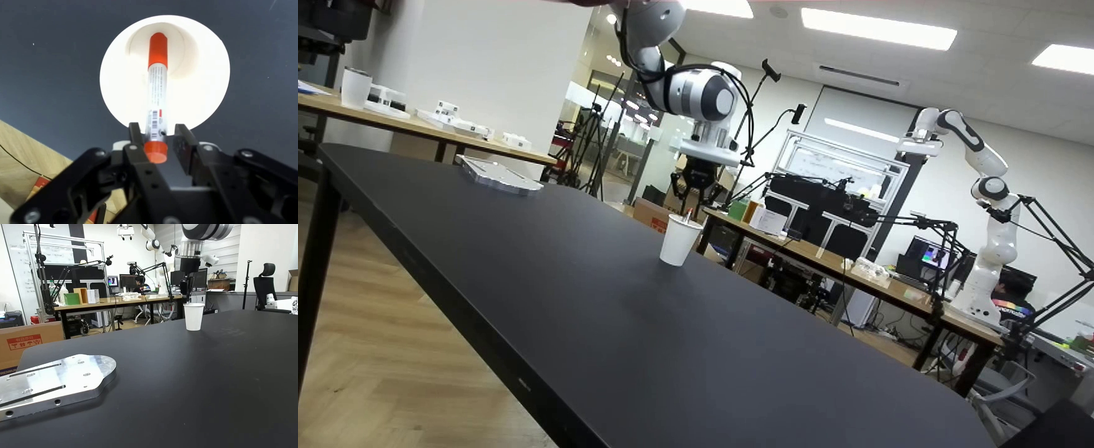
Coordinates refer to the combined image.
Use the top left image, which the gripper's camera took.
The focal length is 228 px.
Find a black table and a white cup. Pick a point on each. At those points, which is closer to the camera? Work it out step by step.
Black table: at (10, 62), depth ≈ 28.6 cm
White cup: at (203, 77), depth ≈ 18.1 cm
Depths: 18.1 < 28.6
Closer to the camera: white cup
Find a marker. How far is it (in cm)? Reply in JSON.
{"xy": [158, 81], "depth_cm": 19.2}
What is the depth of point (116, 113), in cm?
18.0
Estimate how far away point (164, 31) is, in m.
0.220
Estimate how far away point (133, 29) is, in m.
0.152
